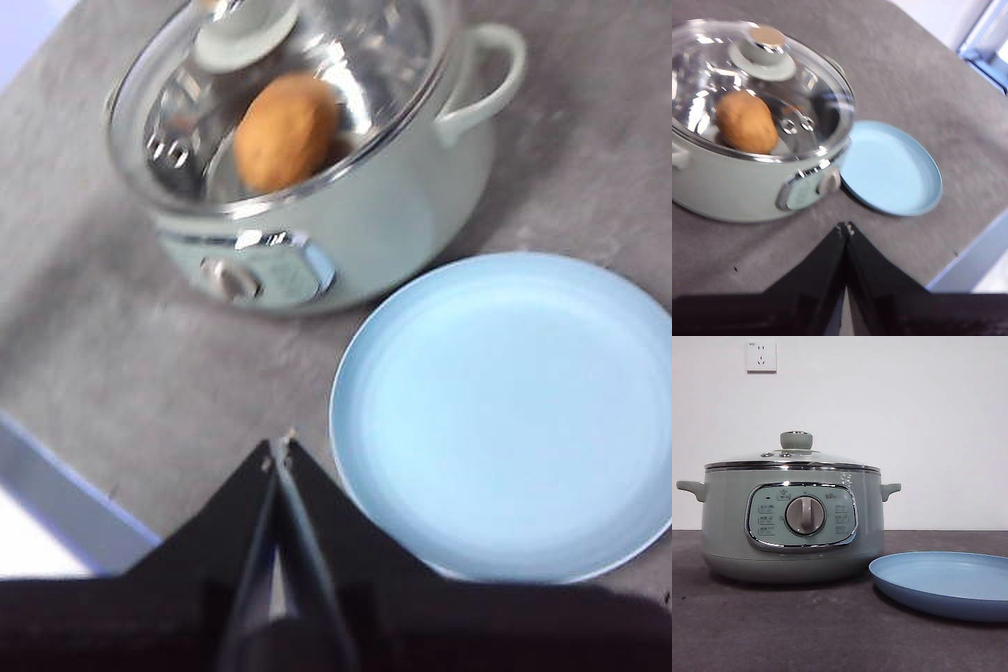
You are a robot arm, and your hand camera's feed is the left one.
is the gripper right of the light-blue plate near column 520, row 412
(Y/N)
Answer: N
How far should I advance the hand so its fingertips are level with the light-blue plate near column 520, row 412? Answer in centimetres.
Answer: about 21 centimetres
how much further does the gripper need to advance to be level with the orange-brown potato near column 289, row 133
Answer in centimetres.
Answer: about 33 centimetres
